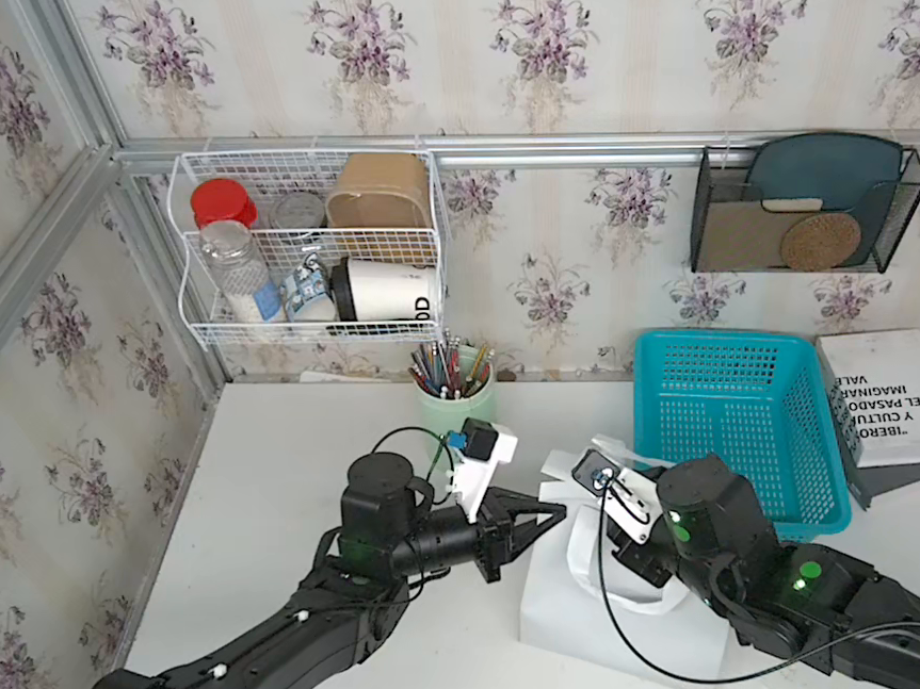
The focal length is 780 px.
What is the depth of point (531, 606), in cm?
86.1
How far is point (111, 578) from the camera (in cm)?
98.6
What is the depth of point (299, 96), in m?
0.943
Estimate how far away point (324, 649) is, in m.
0.587
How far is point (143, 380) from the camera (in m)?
1.072
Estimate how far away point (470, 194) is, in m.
1.049
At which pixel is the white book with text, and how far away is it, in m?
(900, 404), 1.082 m
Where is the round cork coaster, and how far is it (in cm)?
(810, 242), 99.3 cm
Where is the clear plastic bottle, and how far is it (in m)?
(237, 275), 0.935 m
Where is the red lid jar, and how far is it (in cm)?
(215, 199), 93.5 cm
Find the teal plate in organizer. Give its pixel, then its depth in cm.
(830, 173), 94.3 cm
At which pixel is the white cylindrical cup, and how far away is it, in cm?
(360, 291), 95.9 cm
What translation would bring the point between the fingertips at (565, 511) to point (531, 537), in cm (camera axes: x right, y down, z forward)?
-3.4, 2.4, -1.7
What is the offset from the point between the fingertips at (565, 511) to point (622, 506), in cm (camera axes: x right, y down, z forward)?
4.6, -1.8, -16.5
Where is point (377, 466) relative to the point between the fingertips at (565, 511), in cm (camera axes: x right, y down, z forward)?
-16.5, -4.9, -11.3
